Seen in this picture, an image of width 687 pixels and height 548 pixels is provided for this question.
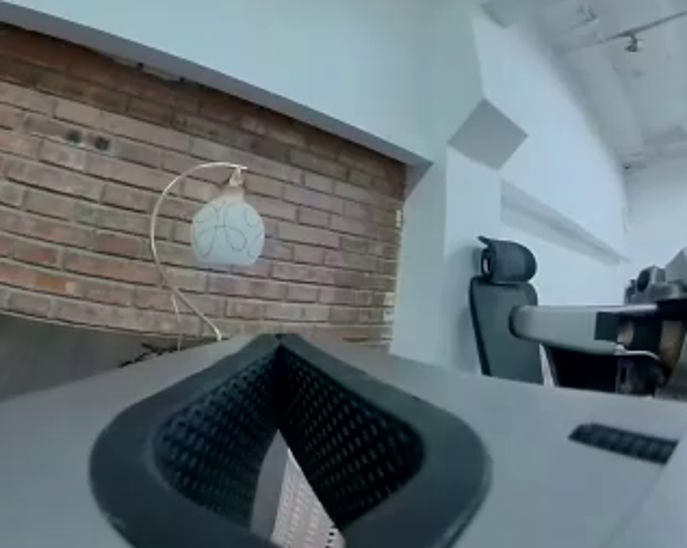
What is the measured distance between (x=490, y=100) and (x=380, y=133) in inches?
17.94

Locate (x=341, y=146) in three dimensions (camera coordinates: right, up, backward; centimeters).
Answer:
(0.3, 43.9, -108.5)

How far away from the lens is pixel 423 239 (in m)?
1.234

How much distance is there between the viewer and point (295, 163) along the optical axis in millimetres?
972

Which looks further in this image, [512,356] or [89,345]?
[512,356]

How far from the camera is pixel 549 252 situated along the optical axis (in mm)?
2485

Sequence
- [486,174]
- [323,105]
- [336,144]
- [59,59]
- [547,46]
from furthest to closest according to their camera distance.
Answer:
1. [547,46]
2. [486,174]
3. [336,144]
4. [323,105]
5. [59,59]

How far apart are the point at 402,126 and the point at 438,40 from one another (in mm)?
486

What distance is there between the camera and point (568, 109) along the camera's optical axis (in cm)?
257.3

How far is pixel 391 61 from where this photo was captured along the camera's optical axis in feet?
3.401

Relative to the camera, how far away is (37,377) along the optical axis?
0.382 m

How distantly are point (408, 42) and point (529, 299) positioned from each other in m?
1.152

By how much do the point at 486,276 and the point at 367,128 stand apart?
64.4cm

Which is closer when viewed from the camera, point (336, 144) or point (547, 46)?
point (336, 144)

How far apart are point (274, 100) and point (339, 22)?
405 millimetres

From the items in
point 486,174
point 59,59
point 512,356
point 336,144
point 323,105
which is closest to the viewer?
point 59,59

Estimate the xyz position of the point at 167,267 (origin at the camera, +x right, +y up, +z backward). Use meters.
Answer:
(-0.436, -0.003, -0.762)

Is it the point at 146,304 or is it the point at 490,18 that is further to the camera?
the point at 490,18

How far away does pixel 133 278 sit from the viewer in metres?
0.708

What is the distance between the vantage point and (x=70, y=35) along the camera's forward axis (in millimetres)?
446

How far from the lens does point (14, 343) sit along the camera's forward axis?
43.1cm

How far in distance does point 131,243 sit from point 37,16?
59.8 centimetres

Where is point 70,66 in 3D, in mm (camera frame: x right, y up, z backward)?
(-665, 472, -508)
